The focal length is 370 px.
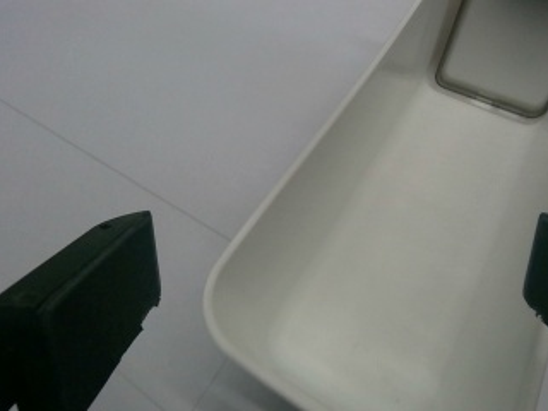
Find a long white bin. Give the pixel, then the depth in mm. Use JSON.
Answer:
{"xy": [423, 257], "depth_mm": 212}

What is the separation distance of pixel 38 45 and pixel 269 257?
1.136ft

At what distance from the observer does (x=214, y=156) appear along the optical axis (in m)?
0.27

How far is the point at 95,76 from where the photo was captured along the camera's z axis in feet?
1.10

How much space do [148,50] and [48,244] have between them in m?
0.19

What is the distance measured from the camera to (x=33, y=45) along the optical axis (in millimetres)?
367

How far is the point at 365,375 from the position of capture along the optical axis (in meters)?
0.19

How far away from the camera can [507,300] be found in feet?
0.64

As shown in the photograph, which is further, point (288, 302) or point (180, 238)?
point (180, 238)

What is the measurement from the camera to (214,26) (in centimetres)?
35.0

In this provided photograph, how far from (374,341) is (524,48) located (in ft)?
0.69

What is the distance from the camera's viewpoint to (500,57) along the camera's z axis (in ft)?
0.78

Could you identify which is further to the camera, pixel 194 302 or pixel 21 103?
pixel 21 103

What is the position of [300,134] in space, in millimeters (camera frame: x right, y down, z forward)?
(20, -52, 274)

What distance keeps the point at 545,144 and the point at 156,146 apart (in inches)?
10.76

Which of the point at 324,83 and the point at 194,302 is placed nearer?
the point at 194,302

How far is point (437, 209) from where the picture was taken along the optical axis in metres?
0.23

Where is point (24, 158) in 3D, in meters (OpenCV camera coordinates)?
(-0.187, -0.036, 0.296)
